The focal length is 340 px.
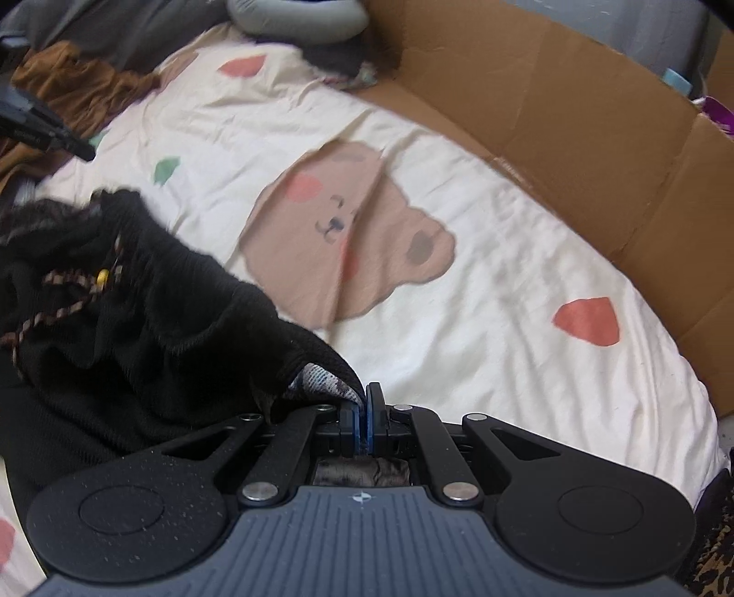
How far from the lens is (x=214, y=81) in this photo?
39.9 centimetres

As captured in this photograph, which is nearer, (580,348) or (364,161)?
(580,348)

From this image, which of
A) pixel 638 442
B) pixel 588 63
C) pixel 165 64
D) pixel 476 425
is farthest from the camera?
pixel 165 64

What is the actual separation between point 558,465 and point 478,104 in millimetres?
489

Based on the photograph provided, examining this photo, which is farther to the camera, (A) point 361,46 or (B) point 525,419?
(A) point 361,46

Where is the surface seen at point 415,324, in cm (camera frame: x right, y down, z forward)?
(3.7, 0.8, 23.6)

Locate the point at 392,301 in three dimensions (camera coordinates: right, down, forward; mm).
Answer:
(22, -8, 245)

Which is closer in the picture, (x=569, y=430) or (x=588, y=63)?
(x=569, y=430)

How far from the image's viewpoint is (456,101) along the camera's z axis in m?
0.436

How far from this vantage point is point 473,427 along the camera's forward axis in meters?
0.084

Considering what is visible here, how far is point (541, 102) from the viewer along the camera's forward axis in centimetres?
30.7

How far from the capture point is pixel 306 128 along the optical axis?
1.195ft

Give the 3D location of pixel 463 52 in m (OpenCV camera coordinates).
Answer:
(0.147, -0.379, 0.377)

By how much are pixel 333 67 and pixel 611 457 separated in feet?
2.063

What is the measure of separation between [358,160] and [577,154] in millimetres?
245

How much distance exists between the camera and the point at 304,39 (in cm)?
44.2

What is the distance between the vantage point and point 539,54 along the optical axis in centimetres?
27.2

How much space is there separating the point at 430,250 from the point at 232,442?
0.235 metres

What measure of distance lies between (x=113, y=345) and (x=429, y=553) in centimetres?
17.1

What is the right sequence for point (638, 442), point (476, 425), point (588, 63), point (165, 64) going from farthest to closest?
point (165, 64)
point (588, 63)
point (638, 442)
point (476, 425)

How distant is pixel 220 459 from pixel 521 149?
17.80 inches

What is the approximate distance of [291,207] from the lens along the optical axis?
0.288 metres

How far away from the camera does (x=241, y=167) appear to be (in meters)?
0.323
